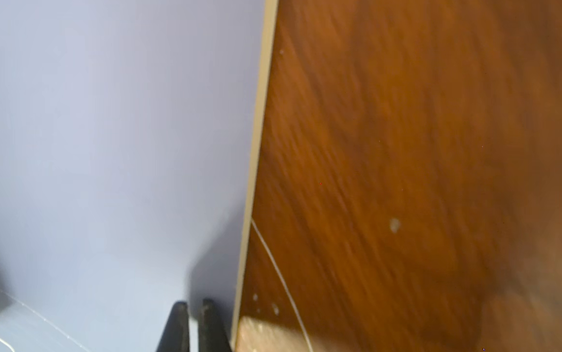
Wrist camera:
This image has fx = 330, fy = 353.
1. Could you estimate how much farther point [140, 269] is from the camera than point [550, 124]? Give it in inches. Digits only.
1.5
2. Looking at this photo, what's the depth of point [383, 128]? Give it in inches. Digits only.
2.9
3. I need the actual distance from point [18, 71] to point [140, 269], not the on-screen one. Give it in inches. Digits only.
3.1
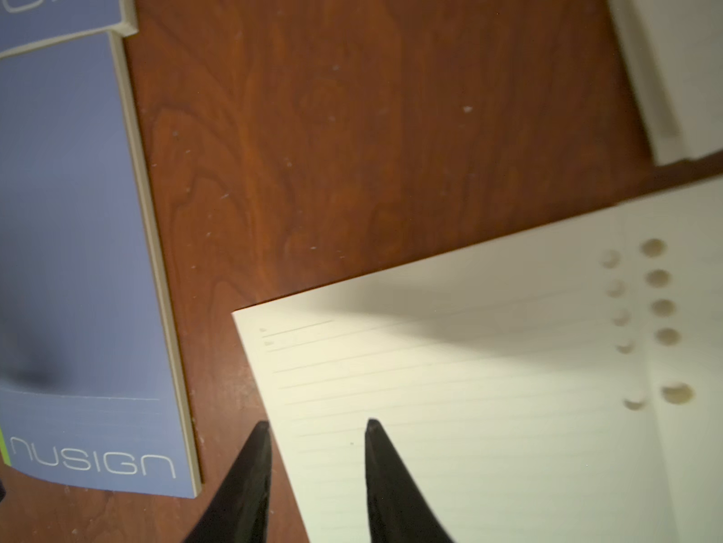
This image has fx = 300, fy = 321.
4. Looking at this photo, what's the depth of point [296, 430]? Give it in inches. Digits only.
5.6
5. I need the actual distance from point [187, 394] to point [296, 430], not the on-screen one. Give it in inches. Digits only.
2.4
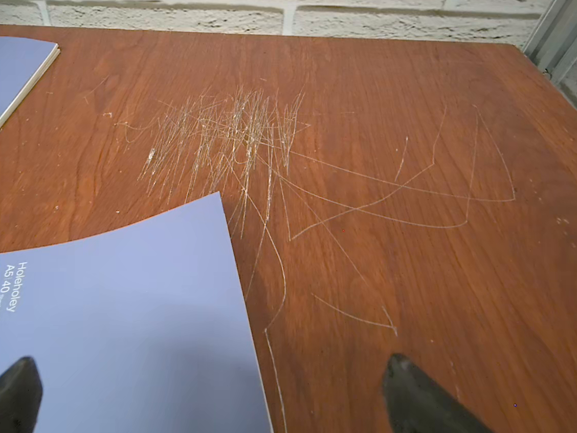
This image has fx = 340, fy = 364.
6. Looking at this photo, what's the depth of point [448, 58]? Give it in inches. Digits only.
15.0
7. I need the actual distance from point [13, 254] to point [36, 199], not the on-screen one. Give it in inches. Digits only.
1.6
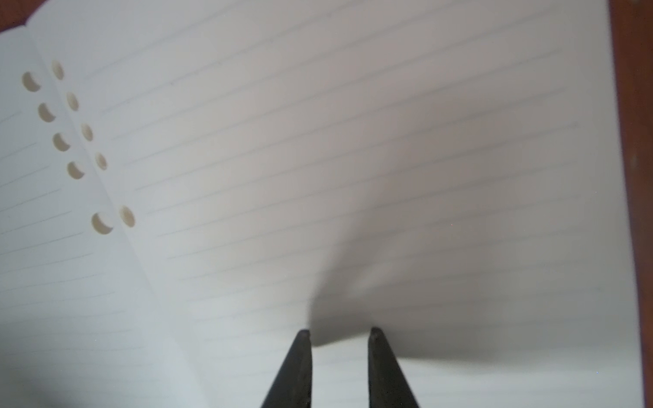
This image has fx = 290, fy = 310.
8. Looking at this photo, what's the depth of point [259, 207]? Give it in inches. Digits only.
3.7
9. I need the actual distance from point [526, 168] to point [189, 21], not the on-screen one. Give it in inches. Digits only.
3.8
